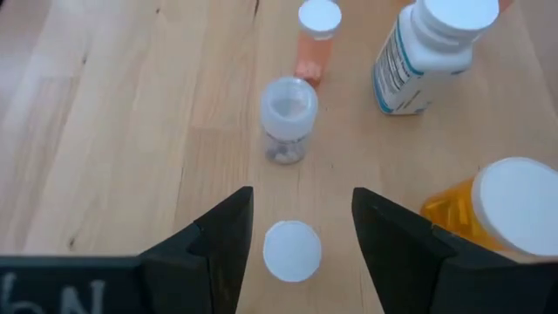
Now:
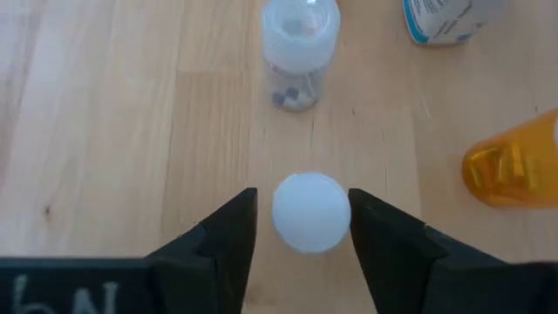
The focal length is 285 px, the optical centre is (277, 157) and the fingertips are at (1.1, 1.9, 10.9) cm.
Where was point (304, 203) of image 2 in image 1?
[288, 243]
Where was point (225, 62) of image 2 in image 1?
[229, 122]
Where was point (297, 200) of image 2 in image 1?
[284, 240]
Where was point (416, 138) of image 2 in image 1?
[382, 189]
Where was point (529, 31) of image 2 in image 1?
[471, 106]
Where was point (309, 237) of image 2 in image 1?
[291, 268]
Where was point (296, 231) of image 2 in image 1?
[282, 264]
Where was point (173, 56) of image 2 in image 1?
[187, 114]
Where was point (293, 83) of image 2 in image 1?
[283, 144]
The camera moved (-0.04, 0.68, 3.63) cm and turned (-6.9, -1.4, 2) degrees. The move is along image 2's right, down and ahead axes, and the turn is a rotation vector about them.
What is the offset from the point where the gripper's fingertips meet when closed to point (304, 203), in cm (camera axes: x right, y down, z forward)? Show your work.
Match in image 1: (288, 243)
Lens distortion: small
Without the rotation = (288, 243) rotated by (6.9, 1.4, -2) degrees = (297, 206)
Disparity in x = 297 - 304 = -7 px, too small to triangulate
Depth: about 9.2 cm
Right of the camera = (x - centre x) * depth / focal length = (304 - 277) * 9.2 / 285 = 0.9 cm
Down from the camera = (y - centre y) * depth / focal length = (203 - 157) * 9.2 / 285 = 1.5 cm
From the fingertips = (right, down, depth) - fingertips = (0.9, 1.5, 9.2) - (1.1, 1.9, 10.9) = (-0.2, -0.4, -1.7) cm
Is that point where the fingertips would close? yes
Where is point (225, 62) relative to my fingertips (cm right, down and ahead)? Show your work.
Match in image 1: (229, 122)
Lens distortion: small
Without the rotation = (229, 122) rotated by (6.9, 1.4, -2) degrees = (233, 88)
Disparity in y = 88 - 62 = 26 px
Pixels from centre = 88 - 157 = -69 px
Depth = (focal length * move down - pixels from centre * move ahead) / disparity = (285 * 0.68 - (-69) * 3.63) / 26 = (193.8 - (-250.47)) / 26 = 444.27 / 26 = 17.1 cm
Right of the camera = (x - centre x) * depth / focal length = (225 - 277) * 17.1 / 285 = -3.1 cm
Down from the camera = (y - centre y) * depth / focal length = (62 - 157) * 17.1 / 285 = -5.7 cm
From the fingertips = (right, down, depth) - fingertips = (-3.1, -5.7, 17.1) - (1.1, 1.9, 10.9) = (-4.2, -7.6, 6.2) cm
Is that point where the fingertips would close? no
